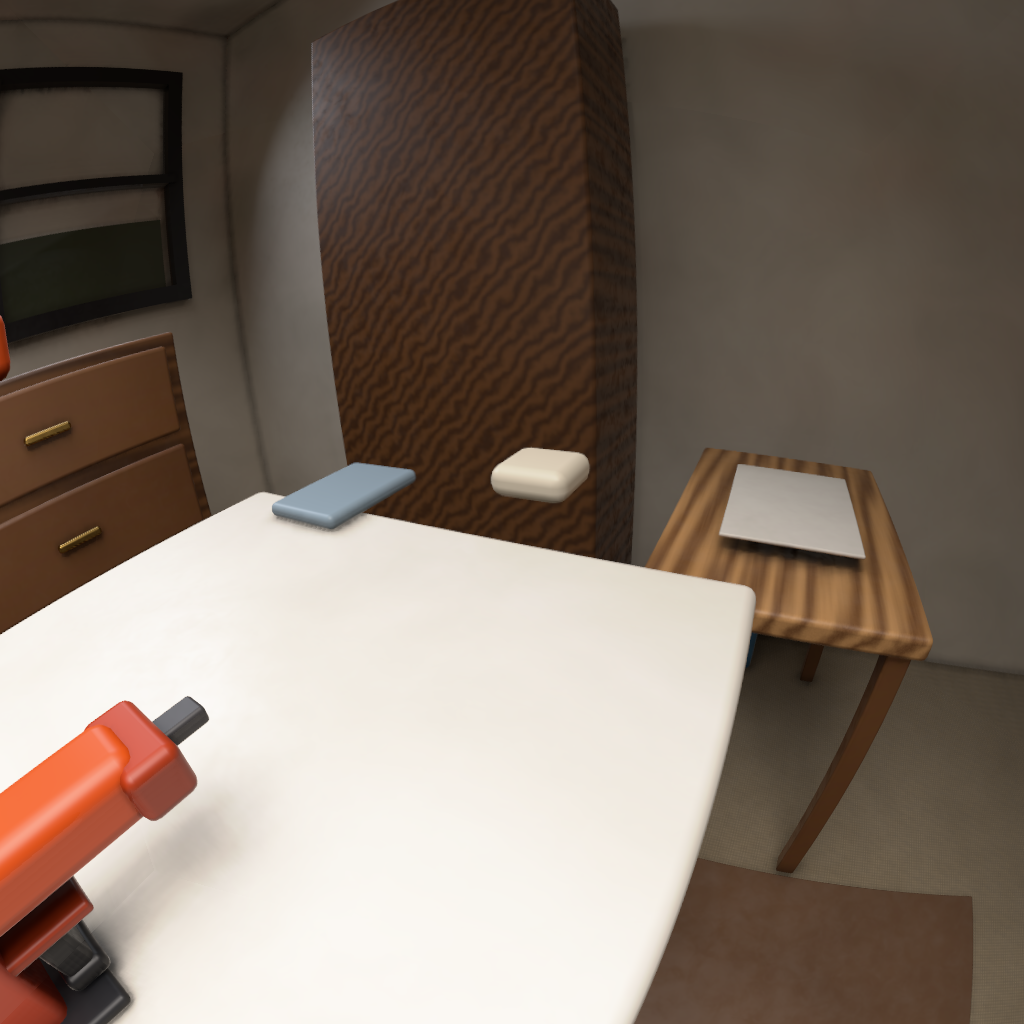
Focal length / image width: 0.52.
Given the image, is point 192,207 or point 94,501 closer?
point 94,501

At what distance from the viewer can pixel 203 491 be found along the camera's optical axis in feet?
4.025

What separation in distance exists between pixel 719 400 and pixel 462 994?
141.4 centimetres

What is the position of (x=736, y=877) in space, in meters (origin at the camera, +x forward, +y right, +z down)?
(0.821, 0.451, 0.735)

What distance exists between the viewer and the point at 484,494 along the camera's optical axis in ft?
4.278

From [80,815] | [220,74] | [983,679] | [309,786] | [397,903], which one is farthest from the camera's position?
[220,74]

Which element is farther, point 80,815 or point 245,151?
point 245,151

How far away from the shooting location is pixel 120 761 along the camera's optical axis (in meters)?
0.188

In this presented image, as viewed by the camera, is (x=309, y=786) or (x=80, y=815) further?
(x=309, y=786)

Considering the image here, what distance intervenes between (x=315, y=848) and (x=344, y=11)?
2.367 meters

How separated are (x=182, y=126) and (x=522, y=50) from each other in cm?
176.8

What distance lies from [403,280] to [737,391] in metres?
0.909

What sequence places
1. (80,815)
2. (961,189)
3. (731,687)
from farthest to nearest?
1. (961,189)
2. (731,687)
3. (80,815)

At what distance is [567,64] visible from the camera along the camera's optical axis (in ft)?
2.586

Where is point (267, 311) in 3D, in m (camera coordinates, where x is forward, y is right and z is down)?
(2.014, -1.058, -0.868)

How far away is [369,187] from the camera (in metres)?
1.101

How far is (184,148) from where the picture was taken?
1.595 m

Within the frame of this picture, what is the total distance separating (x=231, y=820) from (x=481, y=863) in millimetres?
173

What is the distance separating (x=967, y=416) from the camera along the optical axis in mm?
1013

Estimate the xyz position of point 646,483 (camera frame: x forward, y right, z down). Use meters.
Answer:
(1.551, 0.403, -0.085)

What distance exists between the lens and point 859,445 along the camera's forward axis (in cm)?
120.1

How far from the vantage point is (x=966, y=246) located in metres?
0.852

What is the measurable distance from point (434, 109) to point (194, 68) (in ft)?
5.622
